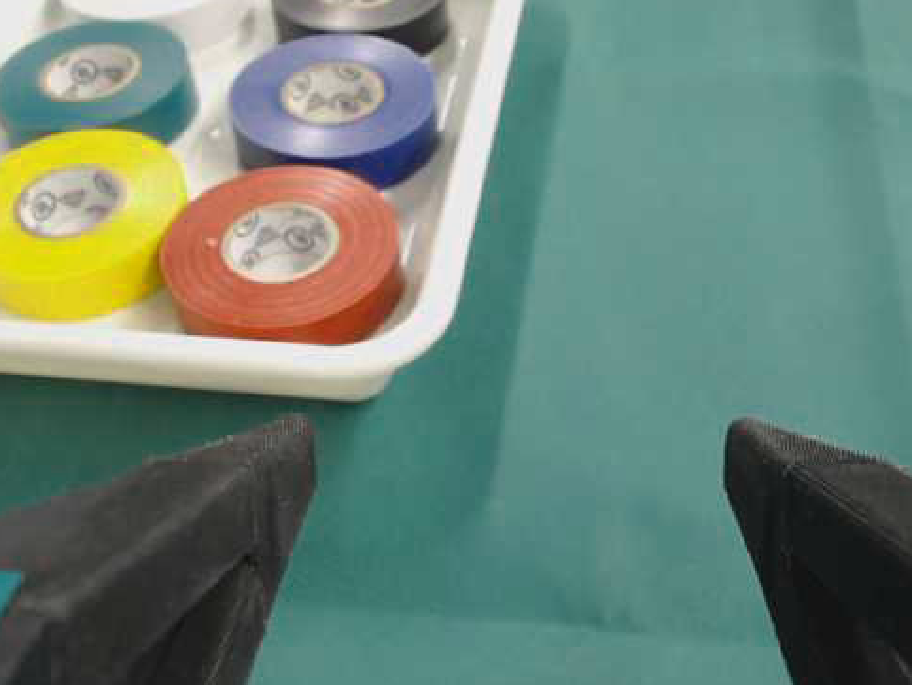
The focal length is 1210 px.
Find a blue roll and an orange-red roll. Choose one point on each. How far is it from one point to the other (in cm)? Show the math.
Blue roll: pixel (347, 103), depth ≈ 42.9 cm
Orange-red roll: pixel (284, 254), depth ≈ 38.0 cm
Difference in the image plane ≈ 6.1 cm
Depth difference = 42.9 - 38.0 = 4.9 cm
Distance = sqrt(difference in the image plane^2 + depth difference^2) = sqrt(6.1^2 + 4.9^2) = 7.8 cm
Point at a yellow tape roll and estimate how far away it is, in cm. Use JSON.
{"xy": [61, 226], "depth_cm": 39.0}
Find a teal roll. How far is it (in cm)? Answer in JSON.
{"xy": [91, 74], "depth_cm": 44.6}
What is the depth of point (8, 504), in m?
0.34
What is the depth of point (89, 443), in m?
0.35
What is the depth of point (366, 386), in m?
0.34
